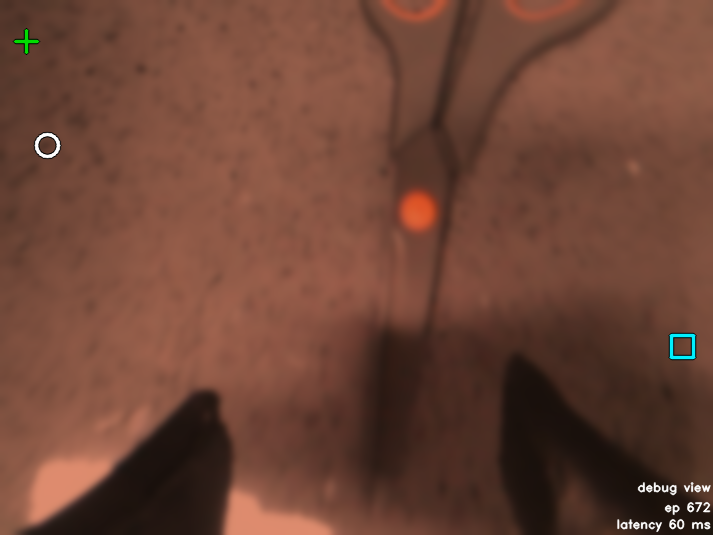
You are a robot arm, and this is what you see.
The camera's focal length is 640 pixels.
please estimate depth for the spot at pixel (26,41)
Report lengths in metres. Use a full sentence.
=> The spot at pixel (26,41) lies at roughly 0.19 meters from the camera.
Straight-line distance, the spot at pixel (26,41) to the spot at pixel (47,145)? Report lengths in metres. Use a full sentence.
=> A straight line from the spot at pixel (26,41) to the spot at pixel (47,145) would be 0.03 meters long.
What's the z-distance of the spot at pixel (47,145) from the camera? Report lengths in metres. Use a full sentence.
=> The camera sees the spot at pixel (47,145) at a depth of 0.19 meters.
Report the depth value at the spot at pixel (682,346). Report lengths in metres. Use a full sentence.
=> The distance from the camera to the spot at pixel (682,346) is 0.18 meters.
